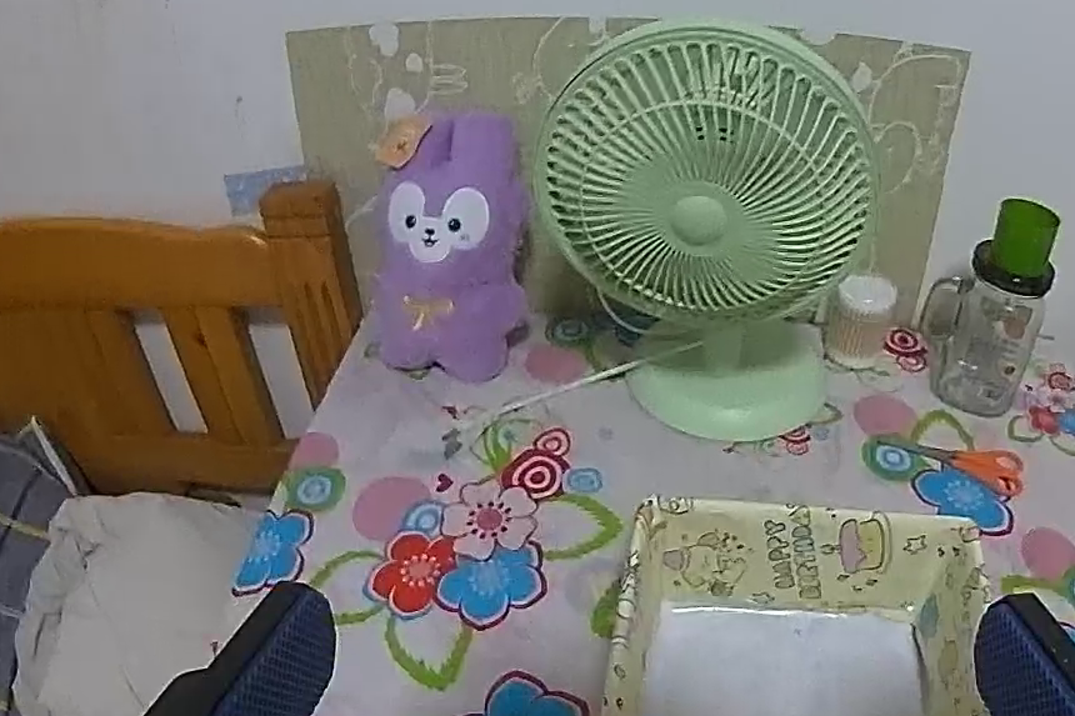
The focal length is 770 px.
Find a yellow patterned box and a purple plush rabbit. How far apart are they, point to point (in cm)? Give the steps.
Yellow patterned box: pixel (791, 652), depth: about 44.3 cm
Purple plush rabbit: pixel (451, 298), depth: about 61.5 cm
Gap in the image plane: about 34.0 cm
Depth gap = 61.5 - 44.3 = 17.2 cm
Total distance = sqrt(gap in the image plane^2 + depth gap^2) = sqrt(34.0^2 + 17.2^2) = 38.1 cm
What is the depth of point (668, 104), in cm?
41.0
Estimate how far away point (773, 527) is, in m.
0.423
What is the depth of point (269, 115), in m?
0.618
